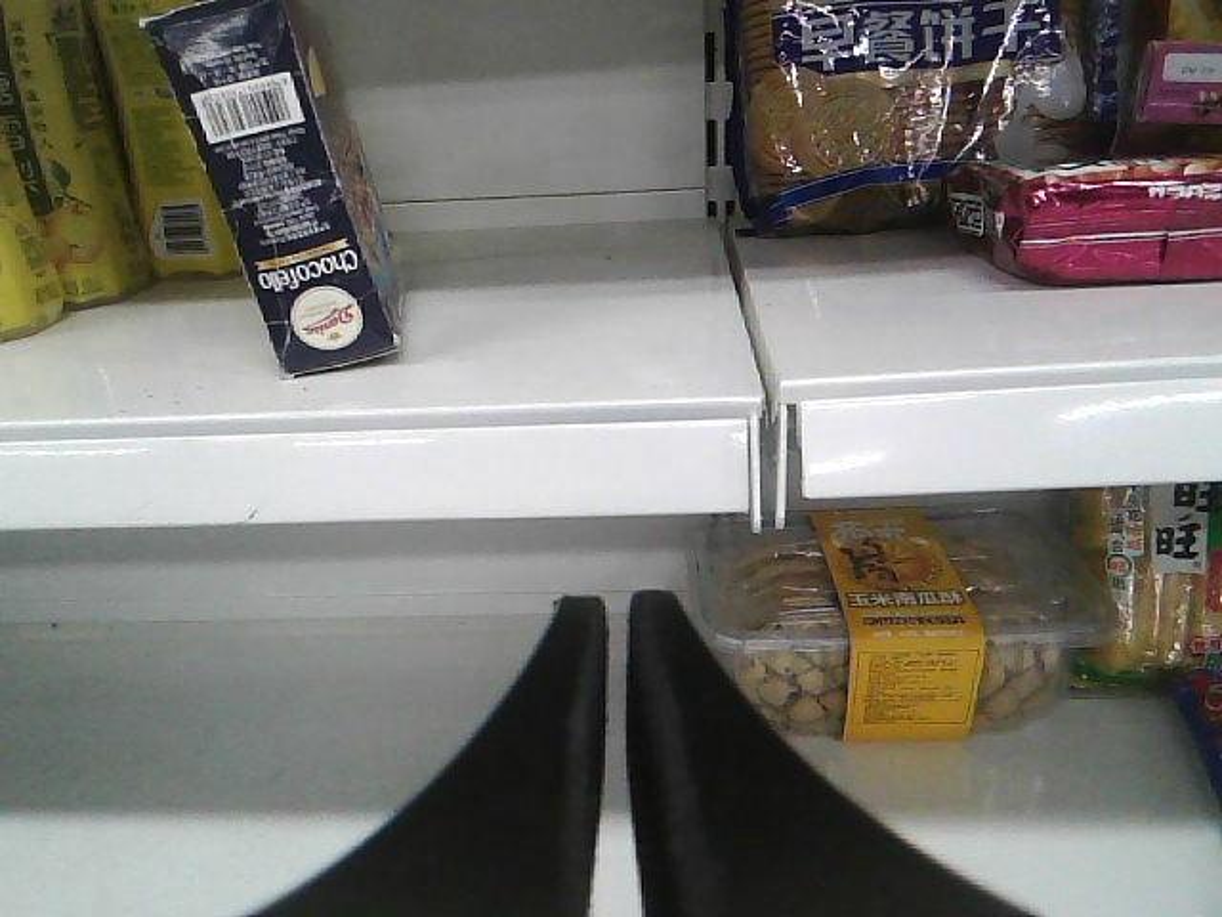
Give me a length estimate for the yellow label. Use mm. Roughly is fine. ~153 mm
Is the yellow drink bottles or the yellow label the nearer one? The yellow drink bottles
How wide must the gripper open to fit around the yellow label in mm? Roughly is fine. ~75 mm
